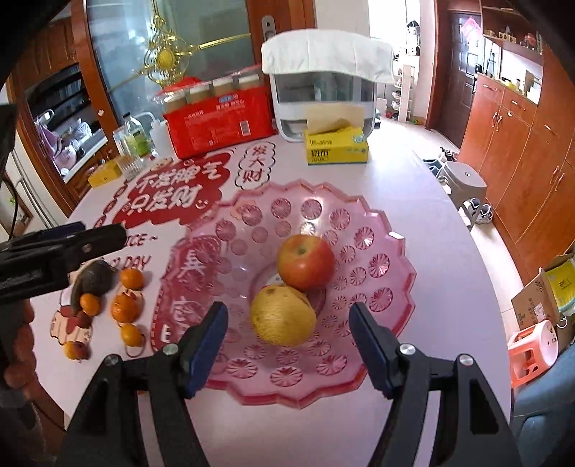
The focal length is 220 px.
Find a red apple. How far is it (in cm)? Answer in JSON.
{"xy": [306, 262], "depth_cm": 23.1}
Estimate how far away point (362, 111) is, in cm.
39.7
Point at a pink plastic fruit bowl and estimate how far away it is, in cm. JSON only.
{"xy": [367, 237], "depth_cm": 26.0}
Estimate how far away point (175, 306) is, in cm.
20.9
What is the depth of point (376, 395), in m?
0.186
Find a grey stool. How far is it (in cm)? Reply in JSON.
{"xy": [464, 183], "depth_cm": 87.4}
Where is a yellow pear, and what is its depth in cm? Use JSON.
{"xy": [283, 316], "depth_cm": 19.1}
